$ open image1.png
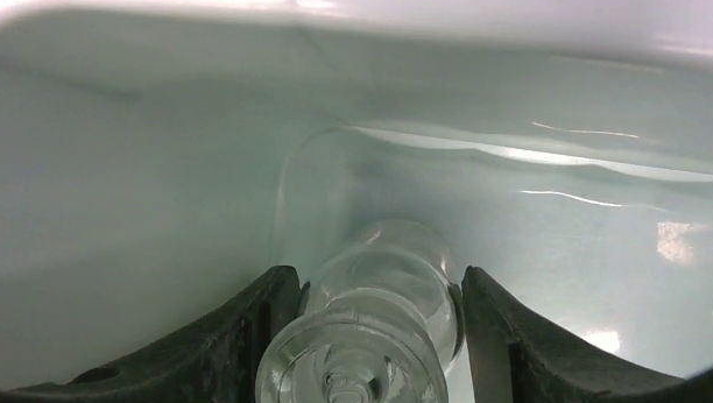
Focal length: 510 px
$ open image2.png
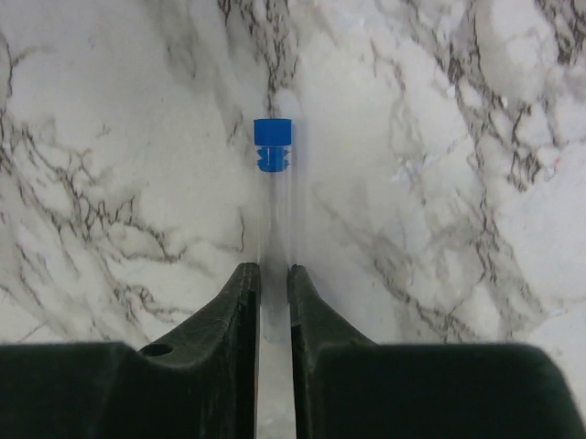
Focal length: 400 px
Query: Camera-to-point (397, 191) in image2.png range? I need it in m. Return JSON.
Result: {"answer_m": 0.142}
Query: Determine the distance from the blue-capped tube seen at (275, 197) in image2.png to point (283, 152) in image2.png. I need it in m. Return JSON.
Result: {"answer_m": 0.017}
